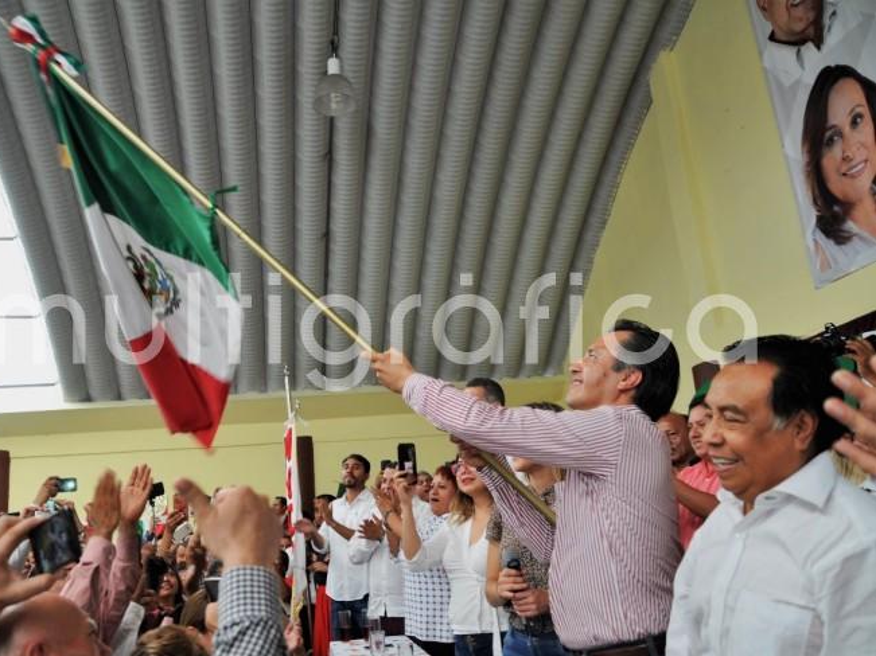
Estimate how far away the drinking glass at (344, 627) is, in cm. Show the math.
Edge pixels: (344, 610), (345, 641)
Actual size ~ 15.9 cm
Apparent size = sqrt((345 - 344)**2 + (641 - 610)**2) = 31 px
Focal length ~ 1000 px
Depth = focal length * actual size / apparent size = 1000 * 15.9 / 31 = 512.9 cm
